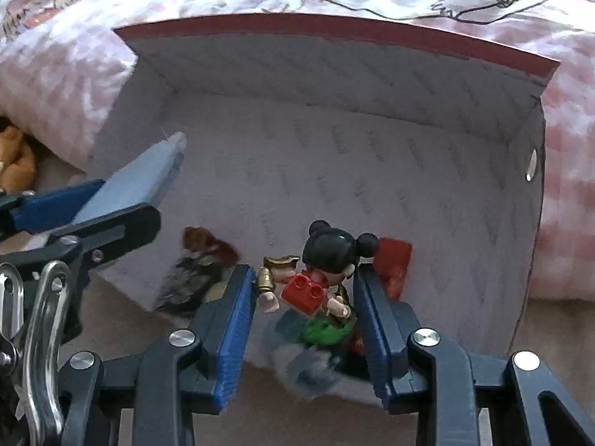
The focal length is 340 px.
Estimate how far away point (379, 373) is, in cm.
7.5
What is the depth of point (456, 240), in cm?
18.4
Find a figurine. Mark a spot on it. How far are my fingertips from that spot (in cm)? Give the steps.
Where the fingertips would meet: pixel (309, 280), depth ~ 12.9 cm
Figurine: pixel (332, 253), depth ~ 11.5 cm
Forward = object depth - fingertip depth = 11.5 - 12.9 = -1.4 cm
Right of the fingertips ~ 0.8 cm
Down from the fingertips ~ -1.4 cm
Straight-line distance = sqrt(forward**2 + right**2 + down**2) = sqrt((-1.4)**2 + 0.8**2 + (-1.4)**2) = 2.1 cm
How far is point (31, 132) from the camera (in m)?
0.336
